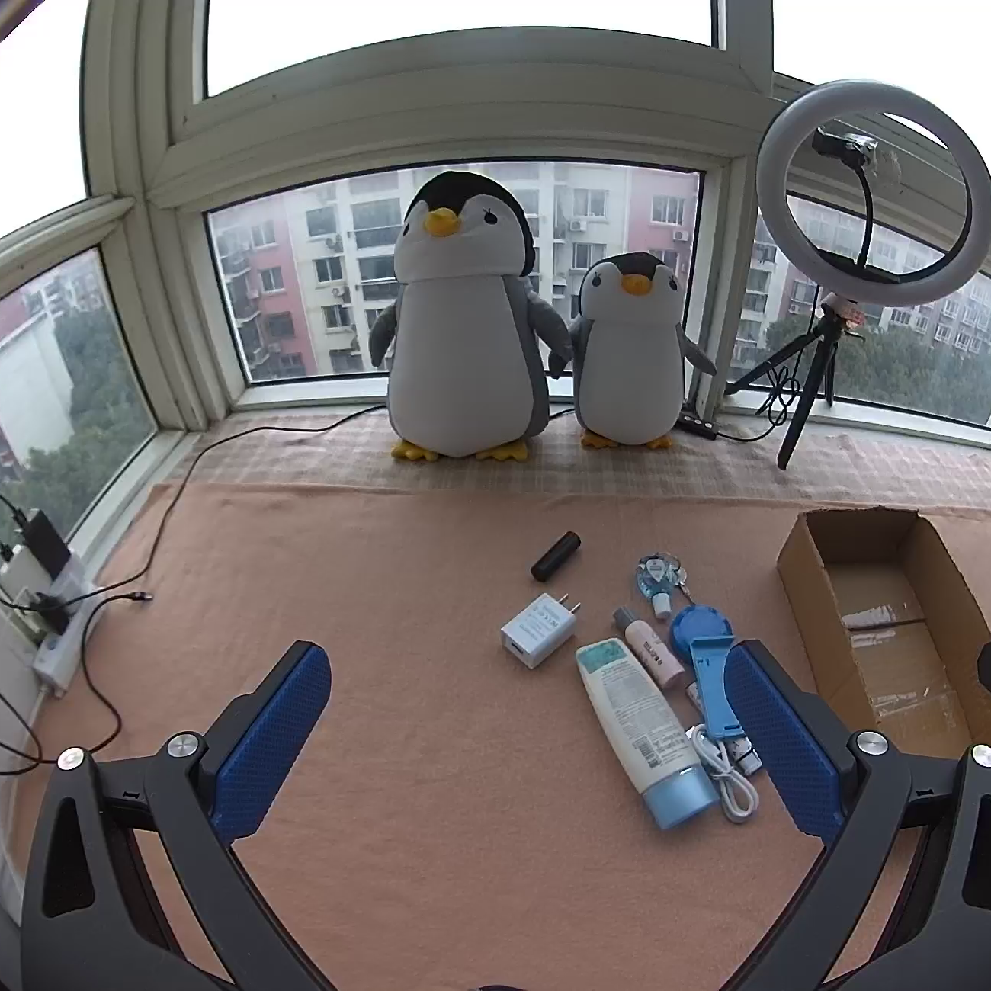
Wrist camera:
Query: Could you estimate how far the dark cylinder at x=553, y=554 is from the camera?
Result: 38.2 centimeters.
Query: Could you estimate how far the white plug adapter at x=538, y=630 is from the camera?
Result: 32.1 centimeters.
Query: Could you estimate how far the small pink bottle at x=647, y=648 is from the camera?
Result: 31.4 centimeters.
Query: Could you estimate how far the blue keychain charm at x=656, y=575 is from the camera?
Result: 36.1 centimeters.
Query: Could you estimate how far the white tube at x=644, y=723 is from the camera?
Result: 26.2 centimeters.
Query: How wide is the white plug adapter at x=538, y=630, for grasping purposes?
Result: 5.1 centimeters.
